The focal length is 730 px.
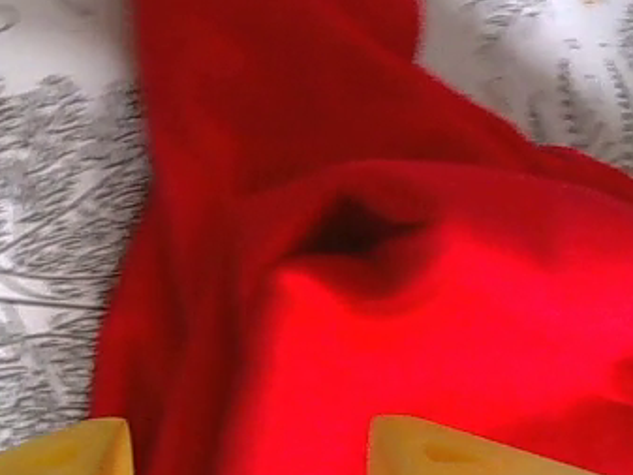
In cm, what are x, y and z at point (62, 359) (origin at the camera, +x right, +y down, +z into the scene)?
(-4.8, 2.3, 13.5)

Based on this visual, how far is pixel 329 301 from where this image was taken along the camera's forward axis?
0.121 m

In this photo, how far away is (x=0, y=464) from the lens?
76 millimetres

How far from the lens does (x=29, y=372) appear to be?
0.131 metres

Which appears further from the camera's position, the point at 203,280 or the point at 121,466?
the point at 203,280

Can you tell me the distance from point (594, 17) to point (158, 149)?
0.172 meters

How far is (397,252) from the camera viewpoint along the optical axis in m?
0.127

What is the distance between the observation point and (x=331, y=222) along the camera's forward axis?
0.127 meters

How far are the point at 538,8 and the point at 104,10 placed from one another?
0.465 feet

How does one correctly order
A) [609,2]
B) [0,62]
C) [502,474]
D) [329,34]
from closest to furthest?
[502,474] → [0,62] → [329,34] → [609,2]

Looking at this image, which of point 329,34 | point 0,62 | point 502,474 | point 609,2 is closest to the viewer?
point 502,474

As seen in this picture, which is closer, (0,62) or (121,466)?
(121,466)

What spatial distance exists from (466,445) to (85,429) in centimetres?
4.4

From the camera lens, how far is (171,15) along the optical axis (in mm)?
127

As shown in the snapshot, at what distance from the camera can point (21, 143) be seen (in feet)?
0.404

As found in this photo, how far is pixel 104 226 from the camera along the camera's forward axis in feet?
0.449

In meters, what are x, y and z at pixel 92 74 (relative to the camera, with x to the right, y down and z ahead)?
(-0.041, -0.030, 0.130)

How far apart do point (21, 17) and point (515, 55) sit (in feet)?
0.482

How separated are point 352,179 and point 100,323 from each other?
56 mm

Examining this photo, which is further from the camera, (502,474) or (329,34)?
(329,34)

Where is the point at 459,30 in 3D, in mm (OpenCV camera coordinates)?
(38, -56, 199)

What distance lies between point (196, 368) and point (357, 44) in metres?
0.068

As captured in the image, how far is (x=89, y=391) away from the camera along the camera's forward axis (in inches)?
5.51
